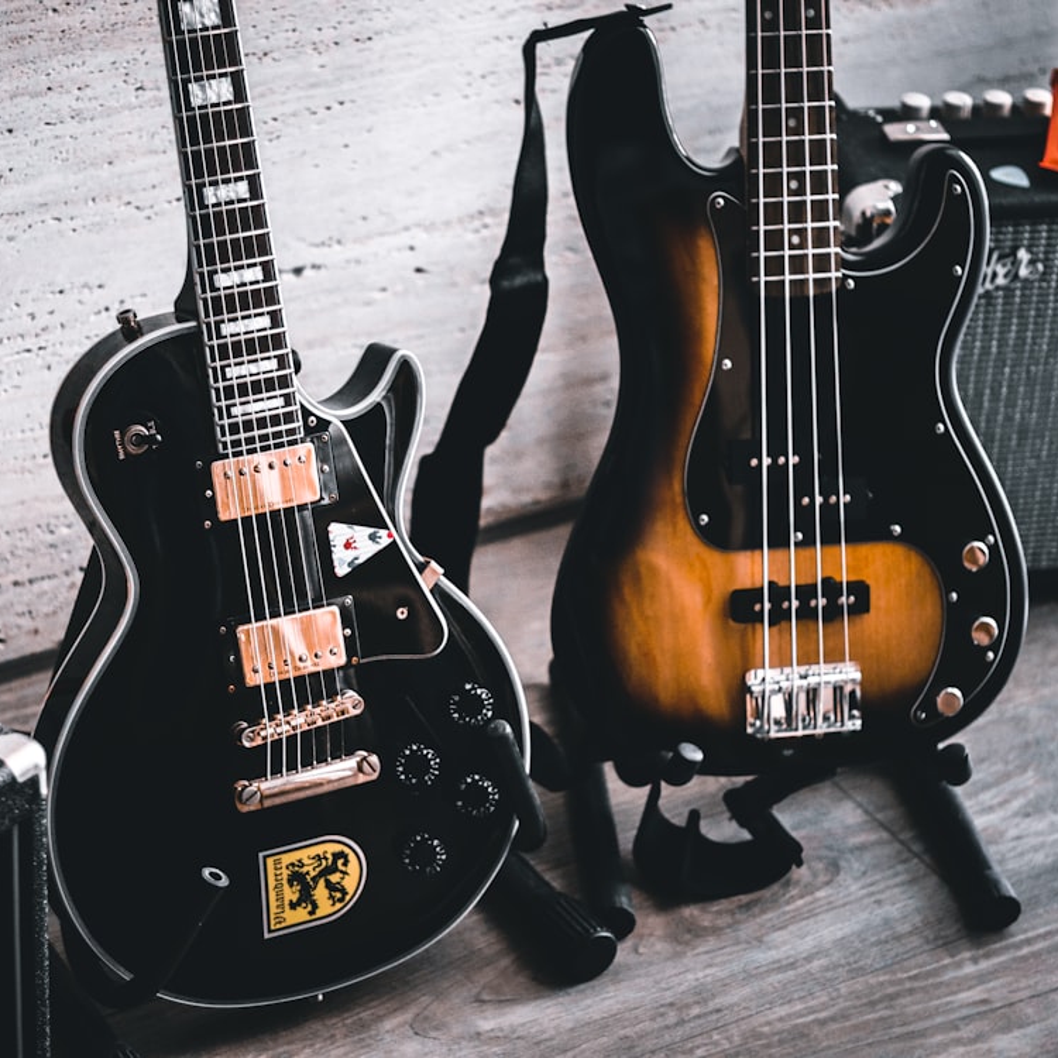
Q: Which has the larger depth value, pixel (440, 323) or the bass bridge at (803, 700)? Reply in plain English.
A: Of the two, pixel (440, 323) and the bass bridge at (803, 700), the farther is pixel (440, 323).
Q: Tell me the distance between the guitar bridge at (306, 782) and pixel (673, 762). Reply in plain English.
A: A straight line from the guitar bridge at (306, 782) to pixel (673, 762) would be 0.8 ft long.
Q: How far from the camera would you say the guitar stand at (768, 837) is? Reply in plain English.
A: The camera sees the guitar stand at (768, 837) at a depth of 5.2 ft.
